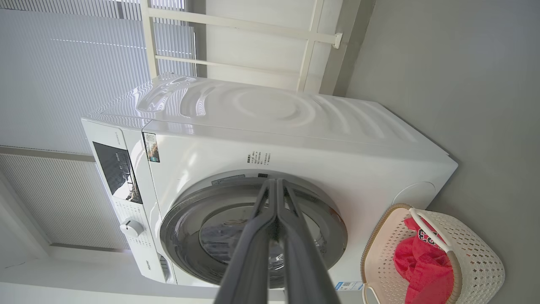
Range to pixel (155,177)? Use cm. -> Close to 43.8 cm.
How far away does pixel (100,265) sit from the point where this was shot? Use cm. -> I'd say 180.8 cm.
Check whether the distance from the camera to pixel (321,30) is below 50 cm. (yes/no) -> No
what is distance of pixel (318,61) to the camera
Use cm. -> Roughly 112.6 cm.
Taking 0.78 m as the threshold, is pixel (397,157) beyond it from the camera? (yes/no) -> No
